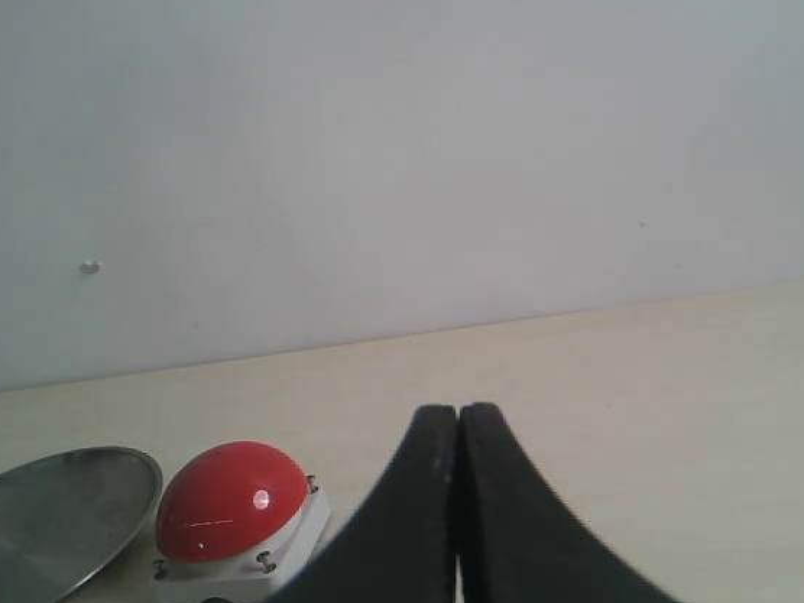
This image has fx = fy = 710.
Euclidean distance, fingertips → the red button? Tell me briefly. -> That's about 331mm.
